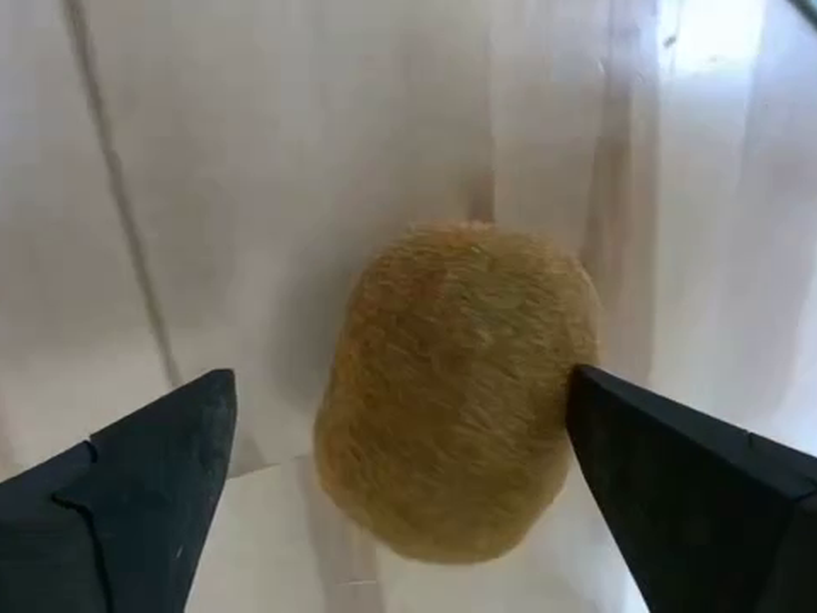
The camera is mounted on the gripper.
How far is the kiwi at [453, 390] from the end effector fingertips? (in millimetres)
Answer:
11 millimetres
